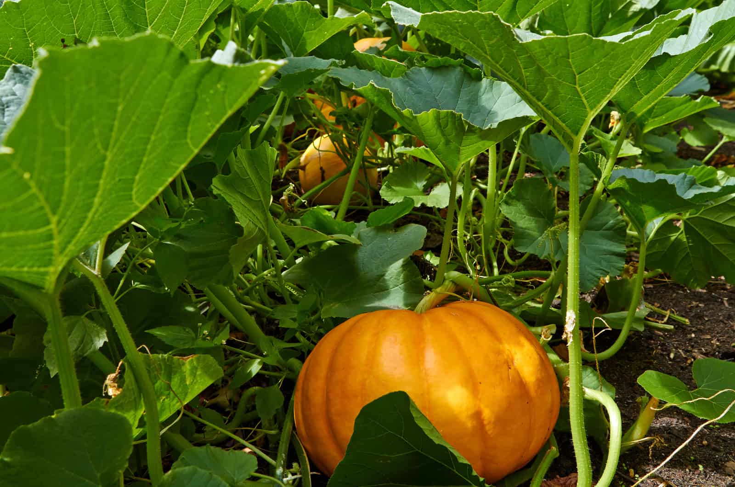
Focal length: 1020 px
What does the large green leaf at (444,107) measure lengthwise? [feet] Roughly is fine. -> 1 foot
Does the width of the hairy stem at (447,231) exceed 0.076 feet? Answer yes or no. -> no
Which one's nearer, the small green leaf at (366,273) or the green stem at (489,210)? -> the small green leaf
